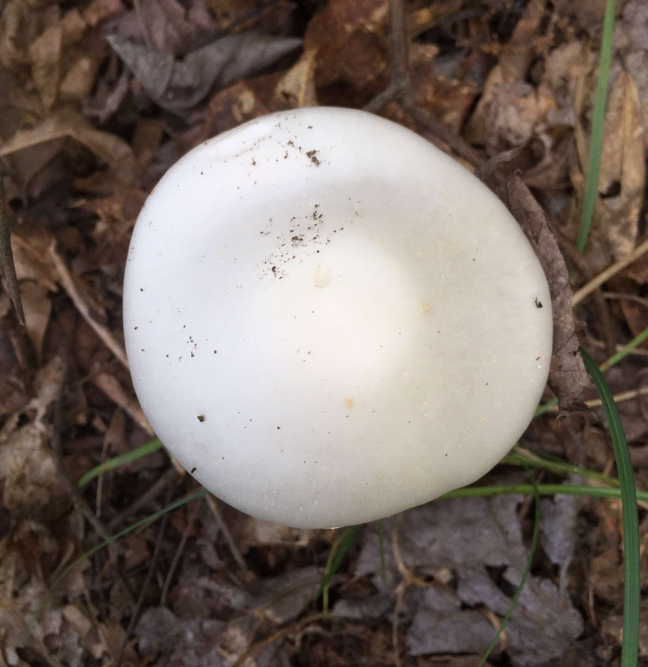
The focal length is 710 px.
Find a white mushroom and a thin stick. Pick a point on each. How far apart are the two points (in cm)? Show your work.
White mushroom: pixel (334, 317), depth ≈ 12.3 cm
Thin stick: pixel (85, 307), depth ≈ 18.5 cm
Gap in the image plane ≈ 6.4 cm
Depth gap = 18.5 − 12.3 = 6.2 cm
Distance = √(gap in the image plane² + depth gap²) = √(6.4² + 6.2²) = 8.9 cm
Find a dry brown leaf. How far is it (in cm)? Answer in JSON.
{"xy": [559, 291], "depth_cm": 14.6}
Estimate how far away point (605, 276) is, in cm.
16.7
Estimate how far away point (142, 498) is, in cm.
18.0
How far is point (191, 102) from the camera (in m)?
0.188
